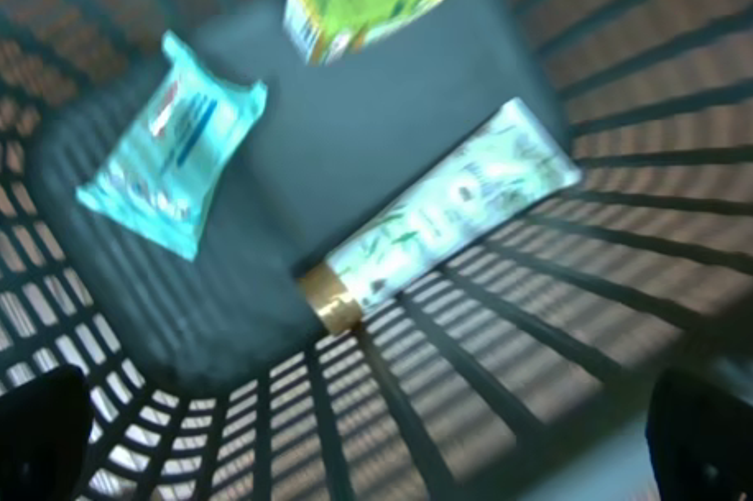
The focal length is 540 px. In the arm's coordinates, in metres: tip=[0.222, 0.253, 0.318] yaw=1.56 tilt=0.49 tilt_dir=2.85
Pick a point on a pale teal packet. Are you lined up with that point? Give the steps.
Pale teal packet: pixel (152, 188)
Spot straight below the gripper: (299, 256)
Gap right in the image ≈ -0.098 m
Gap up in the image ≈ 0.047 m
Image right, in the arm's axes = (cos(yaw), sin(yaw)) = (cos(1.56), sin(1.56)) = (0.011, 1.000)
Image up, in the arm's axes = (-sin(yaw), cos(yaw)) = (-1.000, 0.011)
Move = gap right × image right + gap up × image up = -0.098 × (0.011, 1.000) + 0.047 × (-1.000, 0.011) = (-0.048, -0.097) m
Goal = tip + move = (0.222, 0.253) + (-0.048, -0.097) = (0.174, 0.156) m
Length of the move = √((-0.048)² + (-0.097)²) = 0.108 m
Lined up (within 0.02 m)? 0.108 ≥ 0.02, so no
